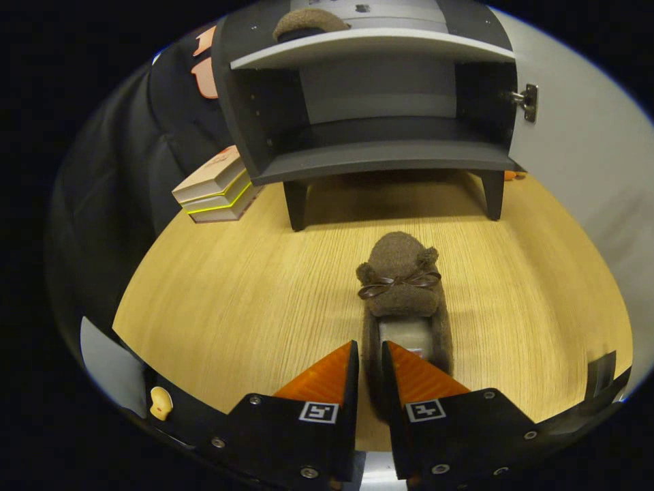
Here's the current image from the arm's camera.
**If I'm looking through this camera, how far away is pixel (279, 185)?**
Approximately 20.1 inches.

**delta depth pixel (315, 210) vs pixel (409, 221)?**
Approximately 3.2 inches.

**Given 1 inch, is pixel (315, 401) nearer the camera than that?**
No.

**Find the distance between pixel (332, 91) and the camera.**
Approximately 16.0 inches.

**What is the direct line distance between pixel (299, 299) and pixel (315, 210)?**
Approximately 7.6 inches.

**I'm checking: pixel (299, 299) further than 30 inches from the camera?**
No.

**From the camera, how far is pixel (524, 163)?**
Approximately 6.7 inches.

